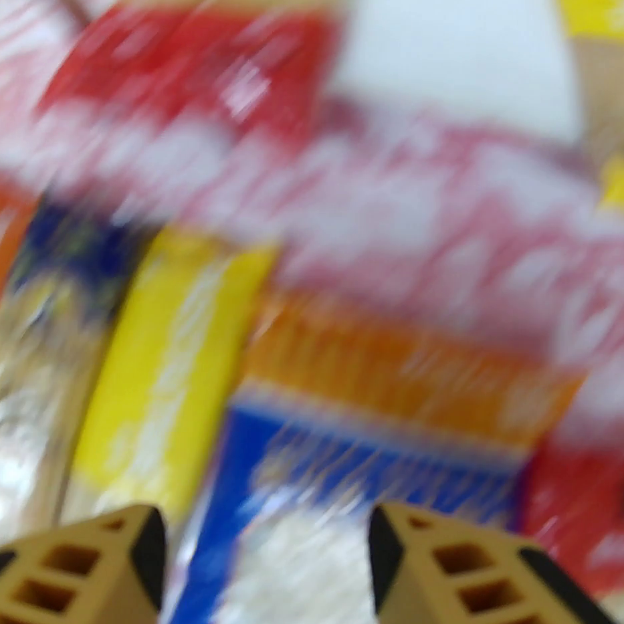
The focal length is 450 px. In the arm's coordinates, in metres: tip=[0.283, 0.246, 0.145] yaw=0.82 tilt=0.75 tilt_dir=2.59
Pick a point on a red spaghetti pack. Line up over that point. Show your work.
Red spaghetti pack: at (238, 57)
Going straight down, the gripper lands at: (314, 478)
Error right in the image ≈ -0.022 m
Error up in the image ≈ 0.180 m
Image right, in the arm's axes = (cos(yaw), sin(yaw)) = (cos(0.82), sin(0.82)) = (0.682, 0.731)
Image up, in the arm's axes = (-sin(yaw), cos(yaw)) = (-0.731, 0.682)
Move = error right × image right + error up × image up = -0.022 × (0.682, 0.731) + 0.180 × (-0.731, 0.682) = (-0.147, 0.107) m
Target = tip + move = (0.283, 0.246) + (-0.147, 0.107) = (0.136, 0.353) m
Length of the move = √((-0.147)² + 0.107²) = 0.182 m
Already lined up (within 0.02 m)? 0.182 ≥ 0.02, so no
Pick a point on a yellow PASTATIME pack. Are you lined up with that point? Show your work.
Yellow PASTATIME pack: at (167, 376)
Going straight down, the gripper lands at: (314, 478)
Error right in the image ≈ -0.076 m
Error up in the image ≈ 0.051 m
Image right, in the arm's axes = (cos(yaw), sin(yaw)) = (cos(0.82), sin(0.82)) = (0.682, 0.731)
Image up, in the arm's axes = (-sin(yaw), cos(yaw)) = (-0.731, 0.682)
Move = error right × image right + error up × image up = -0.076 × (0.682, 0.731) + 0.051 × (-0.731, 0.682) = (-0.089, -0.021) m
Target = tip + move = (0.283, 0.246) + (-0.089, -0.021) = (0.194, 0.225) m
Length of the move = √((-0.089)² + (-0.021)²) = 0.091 m
Lined up (within 0.02 m)? 0.091 ≥ 0.02, so no
